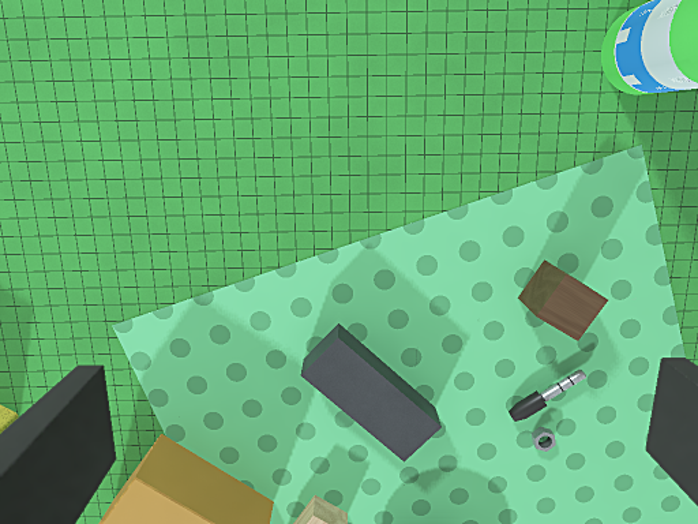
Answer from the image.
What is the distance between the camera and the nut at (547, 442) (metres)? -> 0.344 m
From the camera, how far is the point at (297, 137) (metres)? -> 0.299 m
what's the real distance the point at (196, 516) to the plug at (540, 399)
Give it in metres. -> 0.217 m
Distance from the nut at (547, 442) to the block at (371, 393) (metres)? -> 0.126 m
